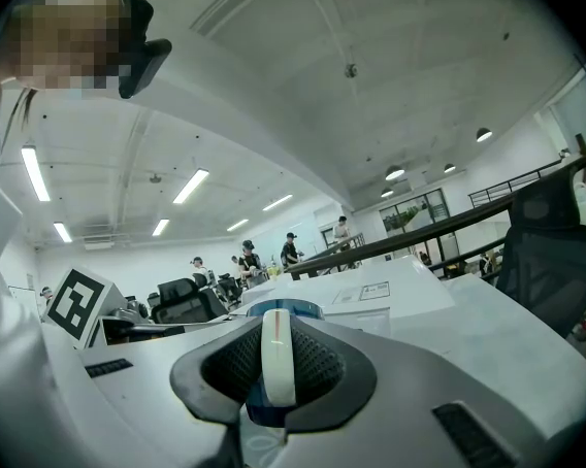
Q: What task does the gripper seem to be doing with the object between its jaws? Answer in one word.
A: Grasping
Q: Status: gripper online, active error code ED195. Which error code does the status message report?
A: The status message reports error code ED195.
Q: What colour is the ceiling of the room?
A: The ceiling is white.
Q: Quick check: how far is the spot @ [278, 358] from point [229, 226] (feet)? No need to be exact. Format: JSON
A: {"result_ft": 21}
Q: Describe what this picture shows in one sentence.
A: A gripper's dark jaws are around a pale object at a white table, in a bright room with people, office chairs and a cube bearing a black-and-white marker.
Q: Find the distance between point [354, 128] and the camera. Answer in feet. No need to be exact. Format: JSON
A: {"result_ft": 10}
